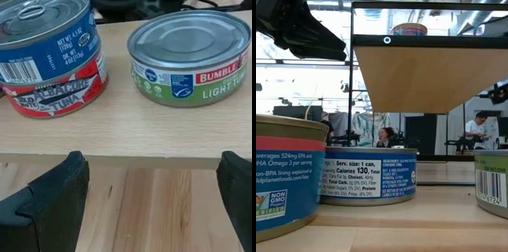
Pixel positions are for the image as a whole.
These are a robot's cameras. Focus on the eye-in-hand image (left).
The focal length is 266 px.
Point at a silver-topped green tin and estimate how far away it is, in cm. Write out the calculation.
Location: (191, 55)
Endpoints: (131, 63), (246, 54)
Span in pixels = sqrt((246 - 131)^2 + (63 - 54)^2) = 115 px
Physical span ≈ 7.4 cm
Depth = focal length * physical span / span in pixels = 266 * 7.4 / 115 = 17.1 cm
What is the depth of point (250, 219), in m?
0.08
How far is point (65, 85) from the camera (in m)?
0.18
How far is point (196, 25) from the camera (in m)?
0.20
